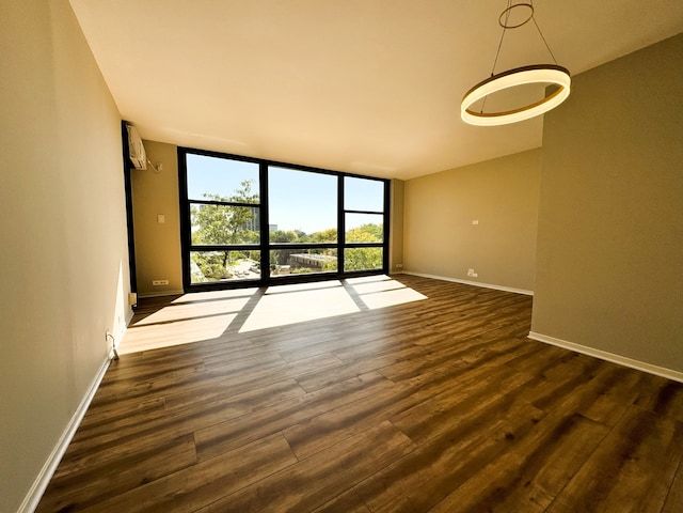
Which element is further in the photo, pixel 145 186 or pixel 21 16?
pixel 145 186

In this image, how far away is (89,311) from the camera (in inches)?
72.6

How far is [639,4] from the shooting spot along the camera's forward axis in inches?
69.0

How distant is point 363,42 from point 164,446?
3093mm

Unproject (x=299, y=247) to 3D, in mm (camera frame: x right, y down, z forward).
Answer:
(-974, -210, 5906)

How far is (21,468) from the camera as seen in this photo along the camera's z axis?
998mm

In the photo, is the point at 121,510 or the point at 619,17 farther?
the point at 619,17

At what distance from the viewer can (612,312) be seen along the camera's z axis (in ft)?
7.62

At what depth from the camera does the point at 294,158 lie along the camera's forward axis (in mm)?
5309

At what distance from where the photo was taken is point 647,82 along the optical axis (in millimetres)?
2098

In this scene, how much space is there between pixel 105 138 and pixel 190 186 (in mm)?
2212

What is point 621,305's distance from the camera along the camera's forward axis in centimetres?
226

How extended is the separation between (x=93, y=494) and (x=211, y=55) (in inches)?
120

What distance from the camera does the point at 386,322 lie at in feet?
10.8

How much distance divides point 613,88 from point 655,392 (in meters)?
2.50

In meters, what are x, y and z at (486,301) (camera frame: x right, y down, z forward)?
(2.45, 0.77, 4.33)

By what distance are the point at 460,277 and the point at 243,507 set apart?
599 cm

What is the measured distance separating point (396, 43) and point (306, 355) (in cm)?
282

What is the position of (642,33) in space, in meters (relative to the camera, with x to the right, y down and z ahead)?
(2.34, -1.73, 1.98)

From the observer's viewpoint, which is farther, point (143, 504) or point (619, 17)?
point (619, 17)

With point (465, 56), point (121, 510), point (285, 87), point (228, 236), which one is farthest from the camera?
point (228, 236)

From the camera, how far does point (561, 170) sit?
2.56 metres

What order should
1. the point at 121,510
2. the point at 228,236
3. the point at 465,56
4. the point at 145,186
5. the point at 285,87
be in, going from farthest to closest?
the point at 228,236 > the point at 145,186 > the point at 285,87 > the point at 465,56 > the point at 121,510
